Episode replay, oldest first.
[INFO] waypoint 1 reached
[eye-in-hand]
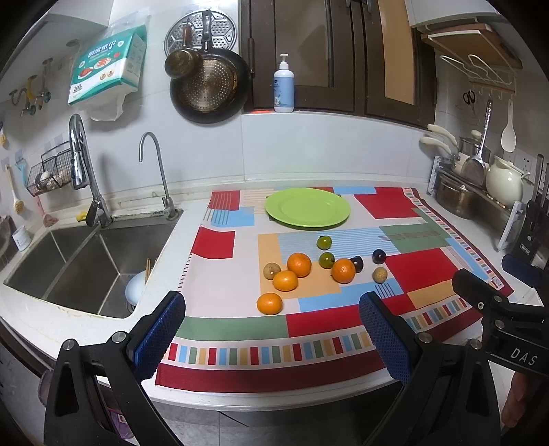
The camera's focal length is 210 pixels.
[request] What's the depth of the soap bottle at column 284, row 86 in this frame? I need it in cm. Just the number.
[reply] 48.6
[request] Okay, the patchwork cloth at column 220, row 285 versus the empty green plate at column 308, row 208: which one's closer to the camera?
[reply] patchwork cloth
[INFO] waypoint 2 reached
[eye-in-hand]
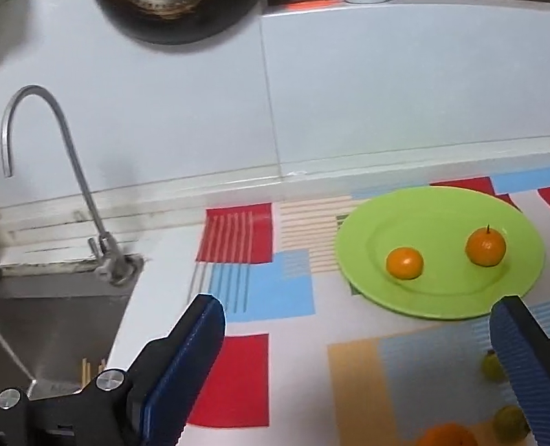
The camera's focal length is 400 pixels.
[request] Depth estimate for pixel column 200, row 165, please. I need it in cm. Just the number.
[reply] 50.4
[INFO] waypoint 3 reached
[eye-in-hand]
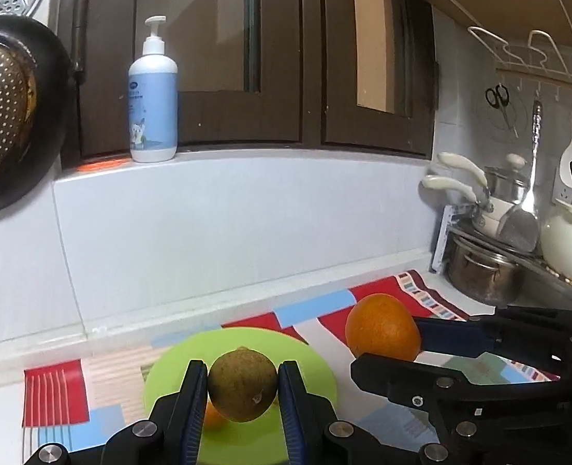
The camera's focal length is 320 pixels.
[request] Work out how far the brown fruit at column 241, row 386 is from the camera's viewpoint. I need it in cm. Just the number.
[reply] 10.0
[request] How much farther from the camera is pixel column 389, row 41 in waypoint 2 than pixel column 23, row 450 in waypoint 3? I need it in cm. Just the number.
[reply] 22.8
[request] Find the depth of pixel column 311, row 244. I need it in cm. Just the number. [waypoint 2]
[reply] 45.0
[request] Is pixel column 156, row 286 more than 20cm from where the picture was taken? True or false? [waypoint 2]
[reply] True.
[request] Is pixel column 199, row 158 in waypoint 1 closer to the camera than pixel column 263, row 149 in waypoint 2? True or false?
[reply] False.
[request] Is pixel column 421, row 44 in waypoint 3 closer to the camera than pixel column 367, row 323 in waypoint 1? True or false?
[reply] False.
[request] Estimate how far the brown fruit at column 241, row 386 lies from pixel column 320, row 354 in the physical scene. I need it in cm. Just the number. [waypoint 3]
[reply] 33.6
